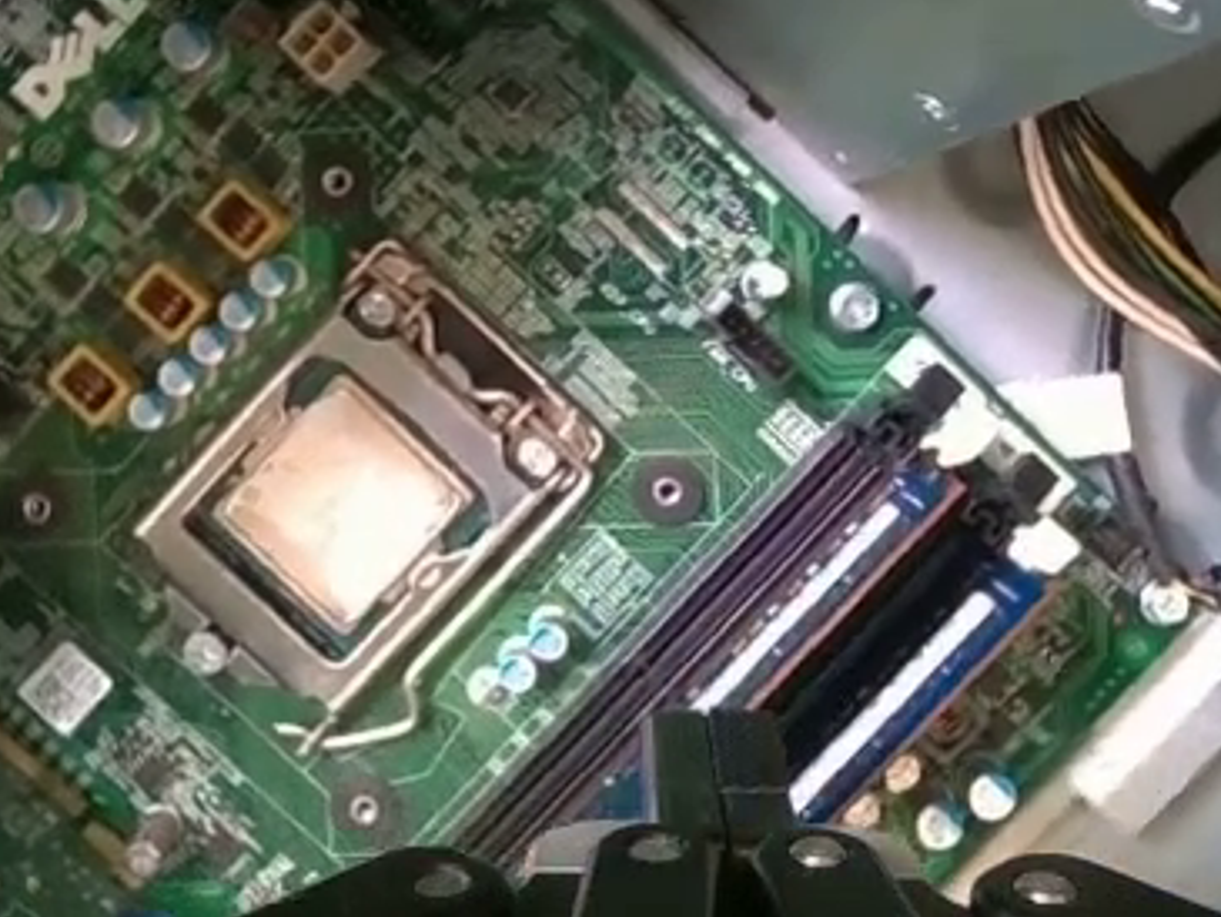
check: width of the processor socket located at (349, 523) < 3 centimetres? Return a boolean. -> false
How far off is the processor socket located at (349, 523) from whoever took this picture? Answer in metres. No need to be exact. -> The processor socket located at (349, 523) sits about 0.22 metres away.
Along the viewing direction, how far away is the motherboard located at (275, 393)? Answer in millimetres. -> The camera is 217 millimetres from the motherboard located at (275, 393).
